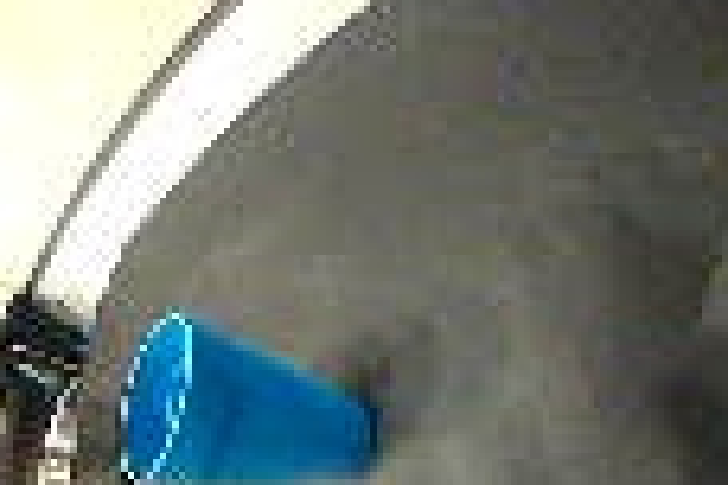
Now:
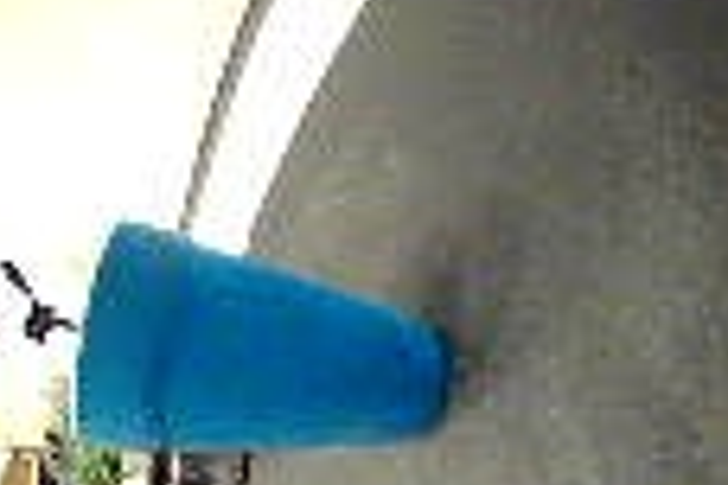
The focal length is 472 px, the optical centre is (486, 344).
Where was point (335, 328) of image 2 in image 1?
[311, 394]
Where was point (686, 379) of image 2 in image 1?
[518, 444]
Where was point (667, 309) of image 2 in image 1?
[511, 407]
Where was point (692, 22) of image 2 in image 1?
[550, 240]
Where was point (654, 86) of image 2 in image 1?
[521, 274]
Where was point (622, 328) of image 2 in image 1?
[486, 413]
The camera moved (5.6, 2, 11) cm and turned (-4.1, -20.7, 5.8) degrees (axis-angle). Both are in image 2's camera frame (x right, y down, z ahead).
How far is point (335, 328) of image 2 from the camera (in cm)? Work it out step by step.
In image 1: (311, 394)
Lens distortion: small
With the camera's turn undone = (311, 394) rotated by (4.1, 20.7, -5.8) degrees = (493, 366)
Shift in x = 493 − 335 = 158 px
Pixels from centre = 493 − 486 = 7 px
Depth = (focal length × move right − pixels from centre × move ahead) / shift = (472 × 5.6 − 7 × 11) / 158 = (2643.2 − 77) / 158 = 2566.2 / 158 = 16.2 cm
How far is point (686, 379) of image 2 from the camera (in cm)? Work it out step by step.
In image 1: (518, 444)
Lens distortion: too large to triangulate
Depth by eye ≈ 11.9 cm
